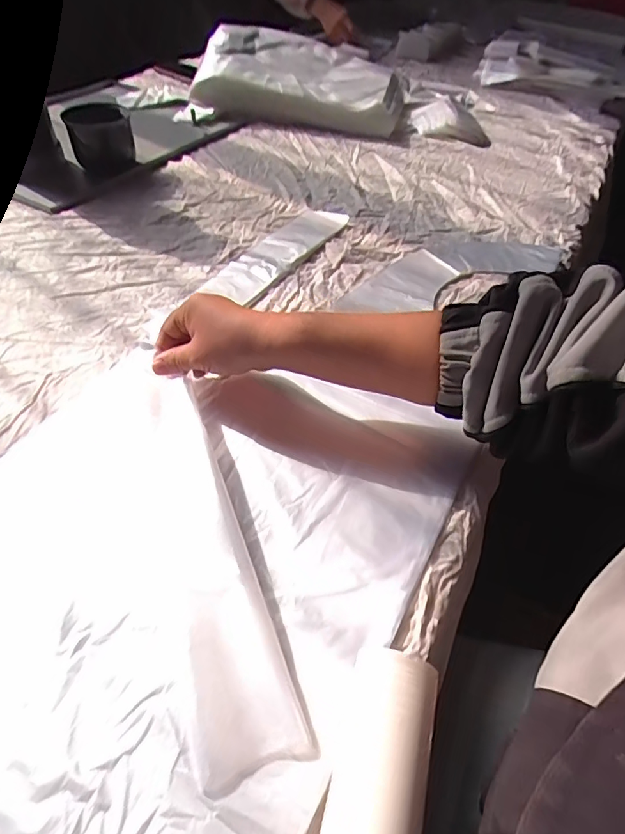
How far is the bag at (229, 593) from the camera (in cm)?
32.9
